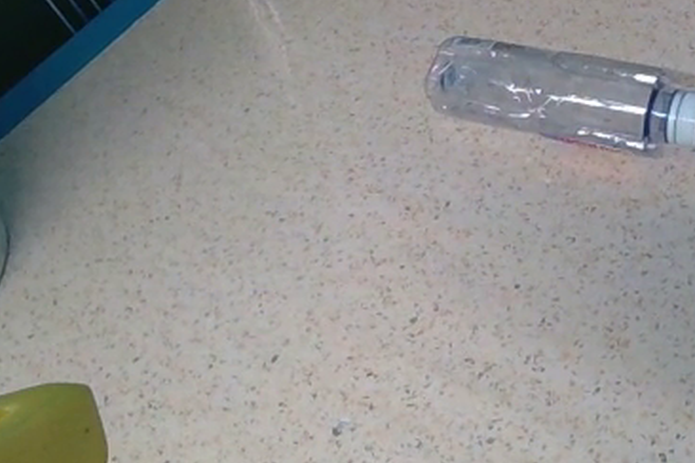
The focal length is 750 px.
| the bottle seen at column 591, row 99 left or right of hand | right |
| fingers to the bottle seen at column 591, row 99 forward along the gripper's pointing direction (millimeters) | 351 |
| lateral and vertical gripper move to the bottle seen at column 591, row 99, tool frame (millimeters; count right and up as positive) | 79, -104 |
